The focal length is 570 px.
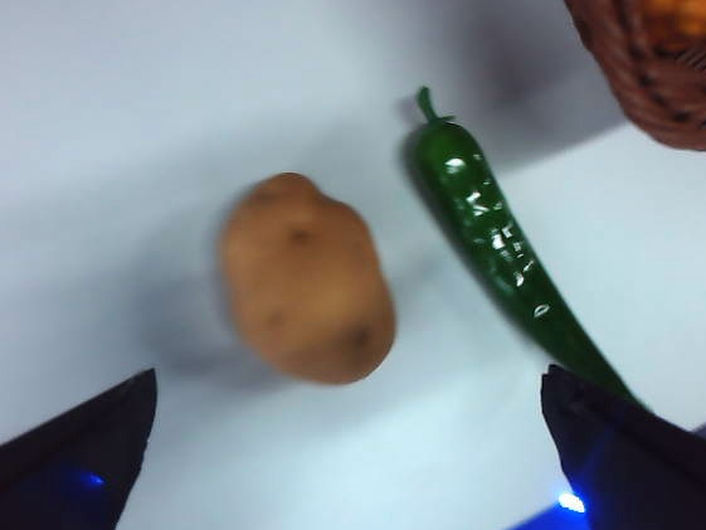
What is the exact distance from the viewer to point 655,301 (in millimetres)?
304

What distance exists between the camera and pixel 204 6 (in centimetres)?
29.1

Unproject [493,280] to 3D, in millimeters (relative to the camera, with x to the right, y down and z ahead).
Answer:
(67, 7, 271)

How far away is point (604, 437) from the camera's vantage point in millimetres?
88

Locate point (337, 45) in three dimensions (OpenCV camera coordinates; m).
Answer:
(-0.008, -0.111, 0.290)

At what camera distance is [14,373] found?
248 millimetres

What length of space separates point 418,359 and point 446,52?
15.7 centimetres

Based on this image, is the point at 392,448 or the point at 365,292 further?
the point at 392,448

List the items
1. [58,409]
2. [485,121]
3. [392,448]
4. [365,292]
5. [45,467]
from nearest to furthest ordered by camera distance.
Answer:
[45,467] < [365,292] < [58,409] < [392,448] < [485,121]

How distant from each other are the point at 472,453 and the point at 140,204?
0.653ft

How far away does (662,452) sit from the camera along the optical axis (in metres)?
0.077

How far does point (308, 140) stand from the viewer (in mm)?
283

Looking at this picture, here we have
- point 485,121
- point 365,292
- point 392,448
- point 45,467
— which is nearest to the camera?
point 45,467

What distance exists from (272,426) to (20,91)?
0.650 ft

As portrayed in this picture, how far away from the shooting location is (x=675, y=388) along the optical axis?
300 mm

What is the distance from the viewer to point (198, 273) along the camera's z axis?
0.266 m

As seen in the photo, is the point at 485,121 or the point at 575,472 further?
the point at 485,121

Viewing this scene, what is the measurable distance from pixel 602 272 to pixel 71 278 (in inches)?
10.30

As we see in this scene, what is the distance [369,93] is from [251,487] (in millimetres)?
197

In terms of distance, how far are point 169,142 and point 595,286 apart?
0.228 meters

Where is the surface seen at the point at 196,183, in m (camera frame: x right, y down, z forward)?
(-0.075, -0.039, 0.274)

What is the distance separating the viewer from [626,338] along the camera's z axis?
0.982 feet
